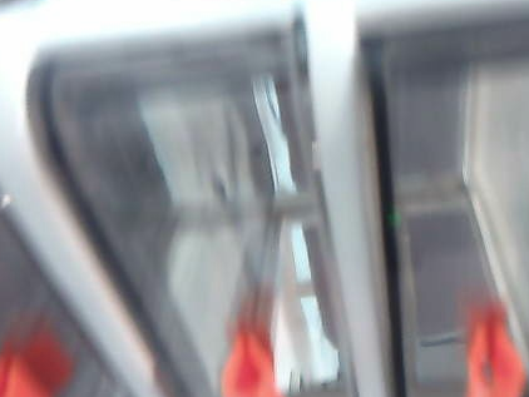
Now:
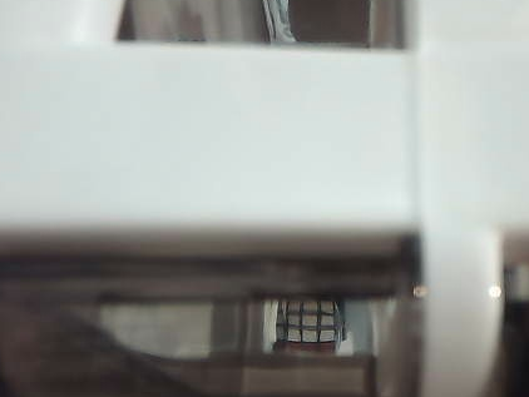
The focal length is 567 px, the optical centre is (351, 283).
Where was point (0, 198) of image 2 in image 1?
out of view
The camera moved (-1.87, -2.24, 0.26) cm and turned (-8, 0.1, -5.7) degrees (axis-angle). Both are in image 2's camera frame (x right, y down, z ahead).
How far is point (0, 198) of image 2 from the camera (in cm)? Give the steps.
Same point in image 1: out of view, so can't triangulate
Depth: about 6.8 cm
